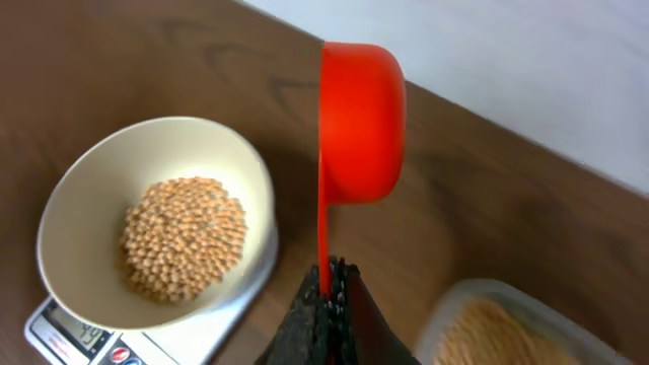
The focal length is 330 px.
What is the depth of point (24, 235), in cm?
33.1
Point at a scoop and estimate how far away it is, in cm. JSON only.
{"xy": [361, 76], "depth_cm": 10.2}
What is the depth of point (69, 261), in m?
0.24
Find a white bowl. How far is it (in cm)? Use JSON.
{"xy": [169, 147], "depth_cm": 29.3}
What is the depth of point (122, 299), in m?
0.25
